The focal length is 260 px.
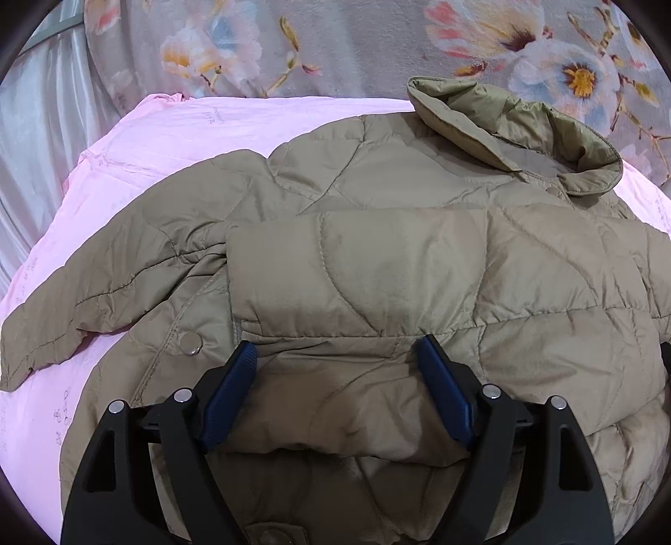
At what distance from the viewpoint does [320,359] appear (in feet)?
0.34

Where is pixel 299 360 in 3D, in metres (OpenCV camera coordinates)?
(-0.015, 0.037, 0.104)

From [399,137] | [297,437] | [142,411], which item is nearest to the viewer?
[142,411]

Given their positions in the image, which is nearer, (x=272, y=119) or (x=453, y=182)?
(x=453, y=182)

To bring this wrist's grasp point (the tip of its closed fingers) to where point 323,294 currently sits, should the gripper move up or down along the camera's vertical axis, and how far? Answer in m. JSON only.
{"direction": "up", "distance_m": 0.026}

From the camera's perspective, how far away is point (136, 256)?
0.14m

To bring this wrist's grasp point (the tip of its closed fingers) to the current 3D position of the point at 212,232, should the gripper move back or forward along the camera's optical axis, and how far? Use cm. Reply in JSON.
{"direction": "forward", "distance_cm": 2.4}

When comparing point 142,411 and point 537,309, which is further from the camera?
point 537,309

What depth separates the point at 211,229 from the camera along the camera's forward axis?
15.6 centimetres

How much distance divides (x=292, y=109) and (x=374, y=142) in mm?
203

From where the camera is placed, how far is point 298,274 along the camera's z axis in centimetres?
11.8

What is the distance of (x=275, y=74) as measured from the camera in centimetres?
34.9

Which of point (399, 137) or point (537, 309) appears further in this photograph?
point (399, 137)

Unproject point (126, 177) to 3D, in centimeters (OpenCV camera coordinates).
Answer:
(-29.1, -13.3, 25.2)

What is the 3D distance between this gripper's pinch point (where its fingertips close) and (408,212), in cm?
7.8

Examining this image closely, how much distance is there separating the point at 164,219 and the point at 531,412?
231 millimetres

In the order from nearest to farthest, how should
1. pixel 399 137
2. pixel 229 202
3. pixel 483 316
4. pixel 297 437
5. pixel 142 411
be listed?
pixel 142 411
pixel 297 437
pixel 483 316
pixel 229 202
pixel 399 137

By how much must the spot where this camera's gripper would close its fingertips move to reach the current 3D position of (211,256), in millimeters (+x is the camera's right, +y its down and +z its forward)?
(-77, -45, 16)

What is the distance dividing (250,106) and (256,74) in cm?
8.3

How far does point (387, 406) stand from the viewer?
0.281 feet

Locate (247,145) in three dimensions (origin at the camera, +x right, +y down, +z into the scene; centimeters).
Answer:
(-10.8, -15.8, 27.7)

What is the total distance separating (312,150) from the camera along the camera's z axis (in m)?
0.21

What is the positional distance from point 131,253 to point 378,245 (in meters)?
0.17

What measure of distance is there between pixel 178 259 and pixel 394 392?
0.15m

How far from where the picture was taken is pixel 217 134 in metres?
0.29

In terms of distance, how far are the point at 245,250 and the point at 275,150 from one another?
15.9 cm

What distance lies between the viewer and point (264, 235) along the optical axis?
0.421ft
